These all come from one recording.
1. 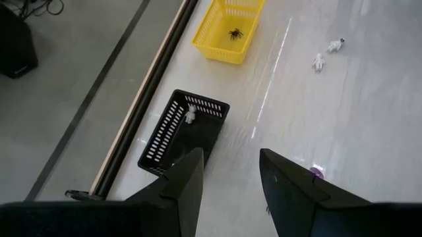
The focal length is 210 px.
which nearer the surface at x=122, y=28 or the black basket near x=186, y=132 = The black basket near x=186, y=132.
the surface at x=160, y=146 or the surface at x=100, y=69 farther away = The surface at x=100, y=69.
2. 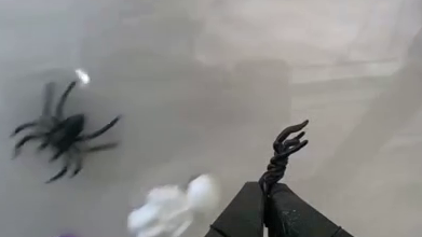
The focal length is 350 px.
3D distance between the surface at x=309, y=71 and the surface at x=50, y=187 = 10 centimeters.
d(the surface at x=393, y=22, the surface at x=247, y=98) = 7 centimeters.
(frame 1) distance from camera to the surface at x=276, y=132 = 39 centimeters.
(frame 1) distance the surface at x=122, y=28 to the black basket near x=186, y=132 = 190 centimeters.
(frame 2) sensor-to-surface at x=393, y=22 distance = 13 centimeters.
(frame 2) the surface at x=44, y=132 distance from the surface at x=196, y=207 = 6 centimeters.
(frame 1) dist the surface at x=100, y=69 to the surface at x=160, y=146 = 171 centimeters.
